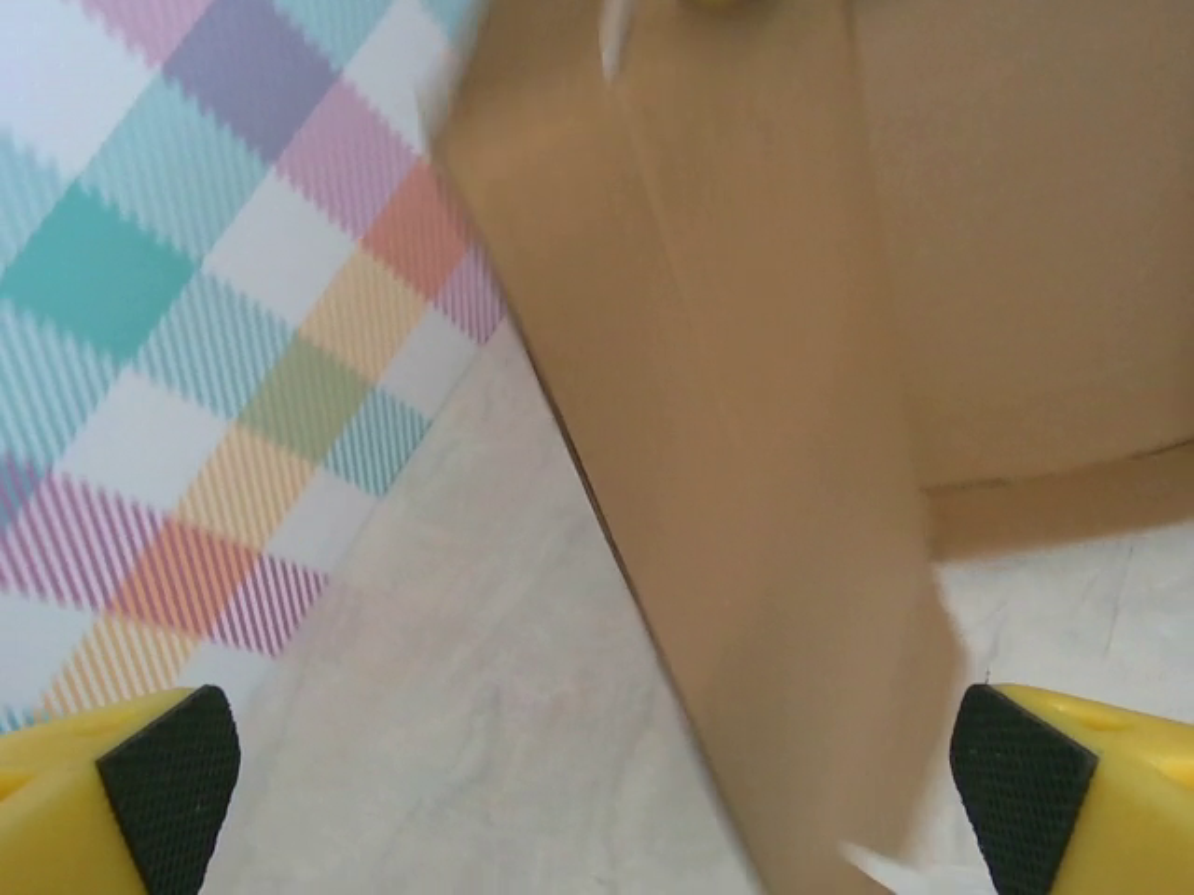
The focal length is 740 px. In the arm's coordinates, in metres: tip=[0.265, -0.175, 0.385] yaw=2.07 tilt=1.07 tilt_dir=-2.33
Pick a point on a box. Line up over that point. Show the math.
Box: at (935, 340)
Spot straight below the gripper: (952, 837)
Offset right in the picture ≈ 0.057 m (as if seen from straight overhead; perspective puts the point's pixel left of the landing spot)
Offset up in the picture ≈ 0.208 m
Picture right, in the arm's axes = (cos(yaw), sin(yaw)) = (cos(2.07), sin(2.07)) = (-0.479, 0.878)
Picture up, in the arm's axes = (-sin(yaw), cos(yaw)) = (-0.878, -0.479)
Move = offset right * picture right + offset up * picture up = 0.057 * (-0.479, 0.878) + 0.208 * (-0.878, -0.479) = (-0.210, -0.050) m
Goal = tip + move = (0.265, -0.175) + (-0.210, -0.050) = (0.055, -0.225) m
Distance to move = sqrt((-0.210)^2 + (-0.050)^2) = 0.216 m
Lined up before moving (within 0.02 m)? 0.216 >= 0.02, so no
